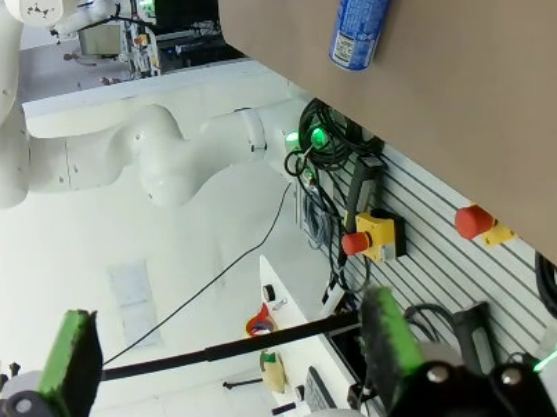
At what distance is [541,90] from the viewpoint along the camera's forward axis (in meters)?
0.352

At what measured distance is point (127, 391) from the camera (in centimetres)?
259.3

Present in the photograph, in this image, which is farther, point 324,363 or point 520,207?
point 324,363

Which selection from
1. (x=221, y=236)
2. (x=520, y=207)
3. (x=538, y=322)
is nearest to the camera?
(x=520, y=207)

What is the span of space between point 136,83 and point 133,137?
114.1cm

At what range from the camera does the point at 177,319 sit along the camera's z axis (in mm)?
2377

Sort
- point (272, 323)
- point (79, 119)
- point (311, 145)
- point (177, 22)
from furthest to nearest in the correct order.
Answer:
point (177, 22) → point (79, 119) → point (272, 323) → point (311, 145)

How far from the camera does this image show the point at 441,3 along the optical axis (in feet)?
1.402

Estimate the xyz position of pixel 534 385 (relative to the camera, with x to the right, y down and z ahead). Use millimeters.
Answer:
(66, 46, 112)

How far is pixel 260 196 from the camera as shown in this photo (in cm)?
224.4

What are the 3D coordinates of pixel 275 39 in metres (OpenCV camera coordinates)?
(-0.002, -0.290, 0.821)

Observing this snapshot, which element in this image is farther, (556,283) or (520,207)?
(556,283)

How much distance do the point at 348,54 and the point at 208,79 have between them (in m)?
1.468

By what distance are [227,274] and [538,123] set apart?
6.840ft

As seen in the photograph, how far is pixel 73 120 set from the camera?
1.750 metres

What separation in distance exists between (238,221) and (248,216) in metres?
0.051

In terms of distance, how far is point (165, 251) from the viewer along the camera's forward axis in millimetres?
2182

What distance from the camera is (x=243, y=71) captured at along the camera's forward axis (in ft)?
6.536

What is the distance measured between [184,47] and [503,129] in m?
3.063

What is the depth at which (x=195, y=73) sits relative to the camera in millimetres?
2011

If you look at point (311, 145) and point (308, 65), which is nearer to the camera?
point (308, 65)

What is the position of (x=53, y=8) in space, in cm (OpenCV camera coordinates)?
(-23.8, -21.2, 46.2)

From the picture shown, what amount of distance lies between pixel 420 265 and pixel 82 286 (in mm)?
1715
